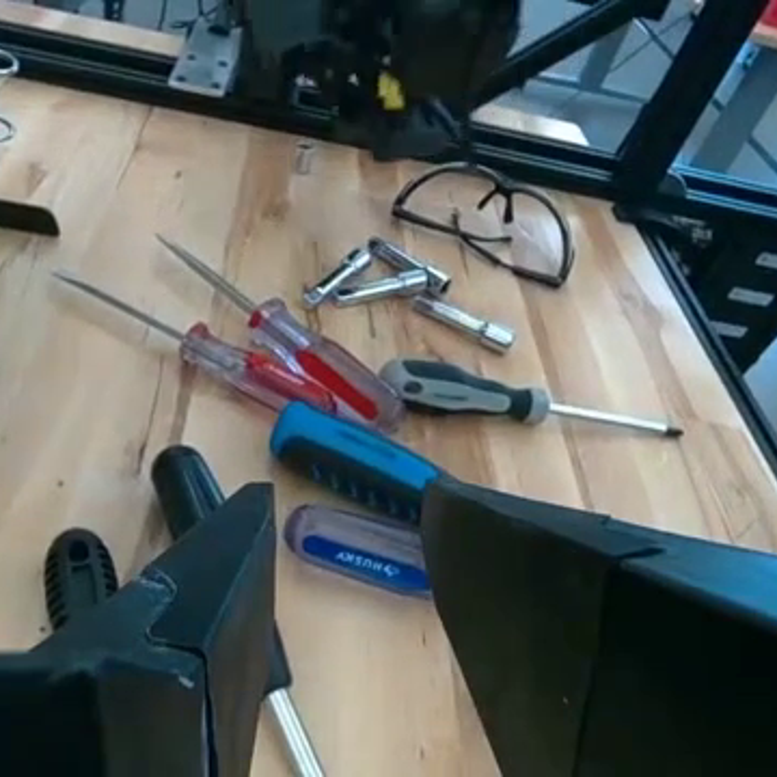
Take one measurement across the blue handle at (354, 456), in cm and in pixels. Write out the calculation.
Physical span ≈ 3.4 cm
Edge pixels: (337, 491), (368, 430)
Apparent span = √((368 − 337)² + (491 − 430)²) = 68 px
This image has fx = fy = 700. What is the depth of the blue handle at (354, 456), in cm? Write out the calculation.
Distance from the camera = focal length × physical span ÷ apparent span = 700 × 3.4 ÷ 68 = 35.0 cm
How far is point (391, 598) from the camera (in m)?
0.325
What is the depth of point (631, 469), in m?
0.417
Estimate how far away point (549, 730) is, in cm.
6.9
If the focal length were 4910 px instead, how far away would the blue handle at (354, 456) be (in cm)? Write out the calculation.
Distance from the camera = focal length × physical span ÷ apparent span = 4910 × 3.4 ÷ 68 = 245.5 cm
